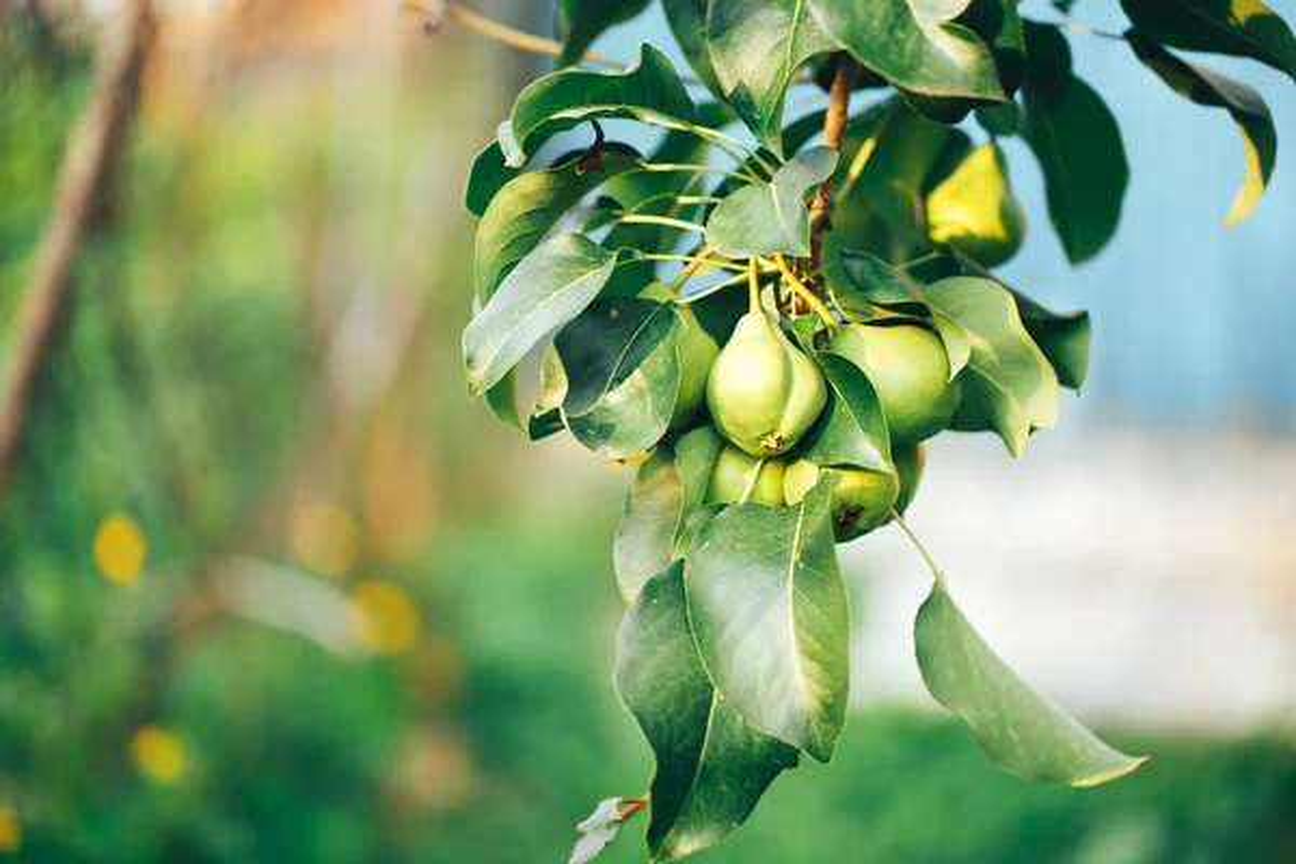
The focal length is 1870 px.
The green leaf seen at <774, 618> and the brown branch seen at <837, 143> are 16 cm apart.
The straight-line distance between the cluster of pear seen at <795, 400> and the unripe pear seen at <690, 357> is 4 cm.
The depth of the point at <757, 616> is 54 cm.
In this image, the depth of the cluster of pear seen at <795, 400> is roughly 56 cm.
